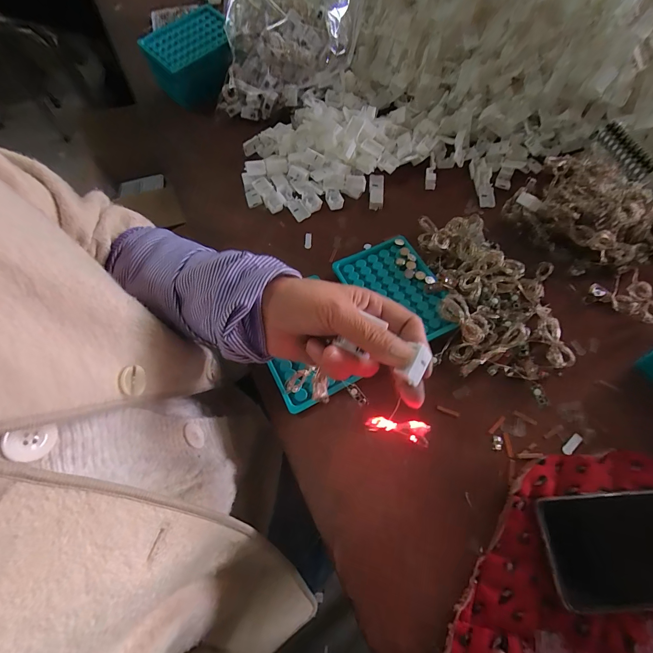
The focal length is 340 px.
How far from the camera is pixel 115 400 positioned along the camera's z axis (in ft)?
0.764

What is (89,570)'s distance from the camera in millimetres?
172

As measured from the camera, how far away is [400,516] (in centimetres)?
29.0

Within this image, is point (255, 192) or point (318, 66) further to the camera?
point (318, 66)

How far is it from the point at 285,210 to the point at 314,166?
0.074m

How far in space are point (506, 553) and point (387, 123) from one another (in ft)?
1.718

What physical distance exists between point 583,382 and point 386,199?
0.315 meters

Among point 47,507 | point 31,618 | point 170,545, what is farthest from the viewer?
point 170,545

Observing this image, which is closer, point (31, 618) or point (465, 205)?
point (31, 618)

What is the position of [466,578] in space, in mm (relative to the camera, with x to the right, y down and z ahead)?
(112, 200, 262)

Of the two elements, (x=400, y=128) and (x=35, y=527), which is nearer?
(x=35, y=527)

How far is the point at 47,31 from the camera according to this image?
1.433 m

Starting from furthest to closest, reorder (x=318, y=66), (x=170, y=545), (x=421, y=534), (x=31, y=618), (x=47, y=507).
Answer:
(x=318, y=66) > (x=421, y=534) > (x=170, y=545) > (x=47, y=507) > (x=31, y=618)

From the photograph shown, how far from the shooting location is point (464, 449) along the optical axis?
0.310m

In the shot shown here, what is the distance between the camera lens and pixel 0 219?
19.8 centimetres

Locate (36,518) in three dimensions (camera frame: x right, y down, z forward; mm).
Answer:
(-142, 94, 167)

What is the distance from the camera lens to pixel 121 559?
0.611 ft

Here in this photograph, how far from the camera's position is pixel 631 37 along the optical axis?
43.5cm

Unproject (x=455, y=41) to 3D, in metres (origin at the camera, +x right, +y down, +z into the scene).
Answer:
(0.200, -0.440, 0.520)

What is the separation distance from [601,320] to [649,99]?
33.7cm

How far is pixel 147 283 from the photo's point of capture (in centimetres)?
28.8

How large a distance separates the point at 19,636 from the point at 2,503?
5.6 cm

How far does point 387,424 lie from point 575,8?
1.984 ft
